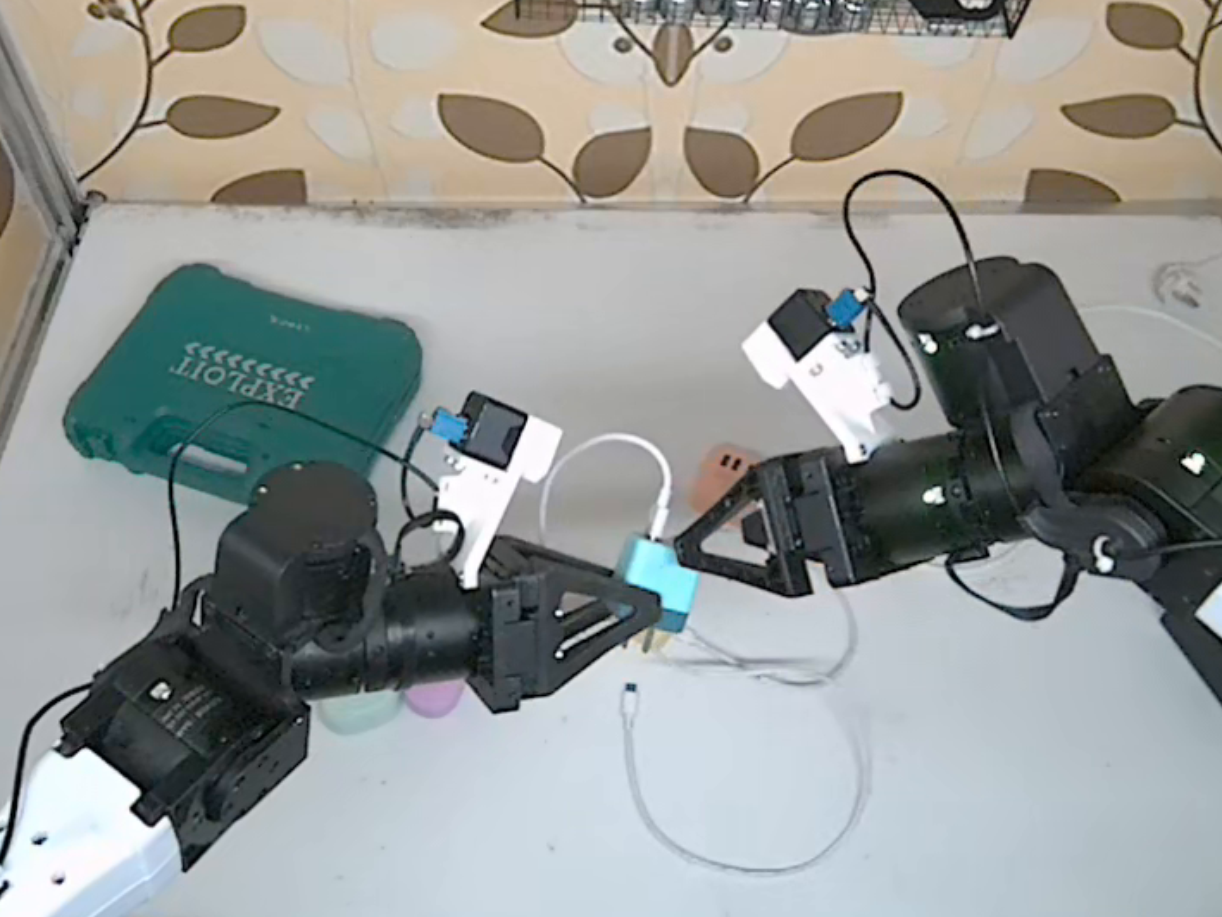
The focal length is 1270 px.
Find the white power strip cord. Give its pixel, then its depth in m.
(1178, 283), 1.131 m
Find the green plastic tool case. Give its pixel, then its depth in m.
(212, 383), 1.040 m
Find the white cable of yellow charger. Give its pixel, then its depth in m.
(854, 705), 0.916 m
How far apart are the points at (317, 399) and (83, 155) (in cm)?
40.4
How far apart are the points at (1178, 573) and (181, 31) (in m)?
0.926
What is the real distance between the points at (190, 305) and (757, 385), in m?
0.631
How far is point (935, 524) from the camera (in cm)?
58.4
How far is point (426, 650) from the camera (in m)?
0.606
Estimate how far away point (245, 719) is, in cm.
54.1
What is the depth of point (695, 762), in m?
0.881
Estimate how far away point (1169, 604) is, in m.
0.501
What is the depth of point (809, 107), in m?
1.178
